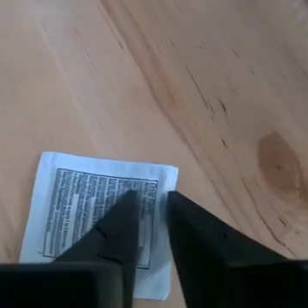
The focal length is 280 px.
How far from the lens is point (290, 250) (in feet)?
0.332

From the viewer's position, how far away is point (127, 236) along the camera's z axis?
0.070m

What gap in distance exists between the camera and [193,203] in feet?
0.307

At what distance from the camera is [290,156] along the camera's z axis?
0.108 meters

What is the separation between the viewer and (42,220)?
0.309 ft

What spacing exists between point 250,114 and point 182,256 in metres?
0.059

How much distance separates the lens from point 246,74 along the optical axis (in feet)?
0.366

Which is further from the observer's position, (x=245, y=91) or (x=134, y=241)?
(x=245, y=91)

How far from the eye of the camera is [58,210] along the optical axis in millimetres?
96

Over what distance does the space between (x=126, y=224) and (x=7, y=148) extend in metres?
0.052

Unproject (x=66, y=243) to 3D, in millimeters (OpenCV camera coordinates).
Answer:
(-31, 31, 94)

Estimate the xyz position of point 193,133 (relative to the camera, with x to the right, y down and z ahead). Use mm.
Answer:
(14, -8, 105)

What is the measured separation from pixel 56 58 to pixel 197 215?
0.252 ft

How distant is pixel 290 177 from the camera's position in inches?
4.19

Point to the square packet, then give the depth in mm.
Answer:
(79,204), 97 mm

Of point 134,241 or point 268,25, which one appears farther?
point 268,25

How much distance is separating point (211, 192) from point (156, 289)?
0.126ft
